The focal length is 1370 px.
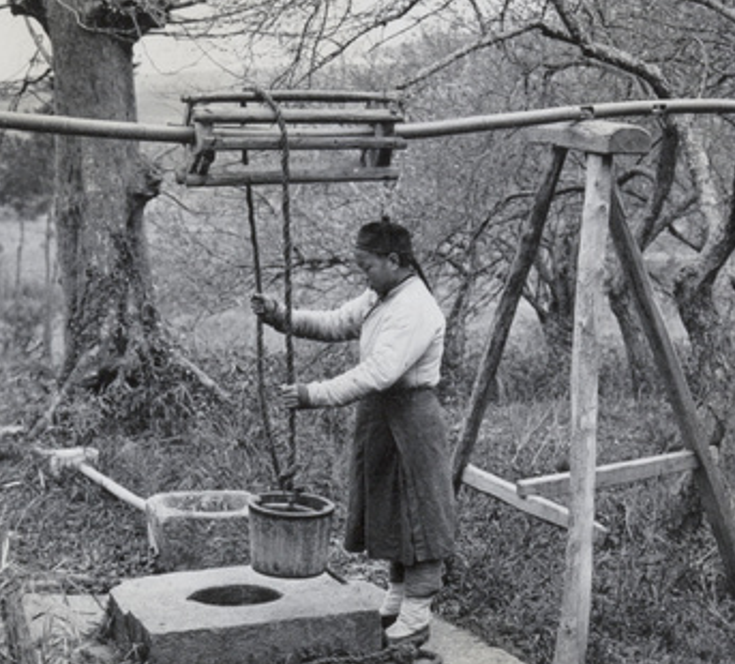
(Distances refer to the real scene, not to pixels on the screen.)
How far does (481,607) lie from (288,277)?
237cm

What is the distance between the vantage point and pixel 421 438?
6.33 meters

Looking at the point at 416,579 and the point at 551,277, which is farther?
the point at 551,277

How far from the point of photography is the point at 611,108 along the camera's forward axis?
6.58m

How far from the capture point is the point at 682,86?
1133cm

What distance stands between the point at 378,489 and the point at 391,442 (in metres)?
0.23

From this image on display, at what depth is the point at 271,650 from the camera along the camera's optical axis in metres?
6.11

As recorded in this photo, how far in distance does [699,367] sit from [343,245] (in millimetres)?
4236

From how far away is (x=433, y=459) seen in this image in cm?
634

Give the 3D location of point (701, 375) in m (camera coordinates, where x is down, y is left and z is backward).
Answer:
(0.36, -2.74, -11.28)

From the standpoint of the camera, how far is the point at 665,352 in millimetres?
6688

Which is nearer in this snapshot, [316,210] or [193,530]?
[193,530]

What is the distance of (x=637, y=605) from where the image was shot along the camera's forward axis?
22.6 feet

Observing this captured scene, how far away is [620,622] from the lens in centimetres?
672

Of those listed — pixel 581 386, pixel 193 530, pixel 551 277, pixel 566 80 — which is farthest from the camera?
pixel 551 277

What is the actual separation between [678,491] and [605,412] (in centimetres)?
366

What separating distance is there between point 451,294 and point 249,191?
905 centimetres

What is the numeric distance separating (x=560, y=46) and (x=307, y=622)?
802 cm

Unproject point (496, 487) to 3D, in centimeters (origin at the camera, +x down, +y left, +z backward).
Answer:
(81, -67, -710)

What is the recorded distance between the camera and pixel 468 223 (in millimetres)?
13573

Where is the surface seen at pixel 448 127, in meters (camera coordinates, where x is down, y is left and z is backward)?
(-0.91, -0.36, -6.16)

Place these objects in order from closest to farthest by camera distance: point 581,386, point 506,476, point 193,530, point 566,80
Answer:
point 581,386
point 193,530
point 506,476
point 566,80

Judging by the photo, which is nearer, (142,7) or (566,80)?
(142,7)
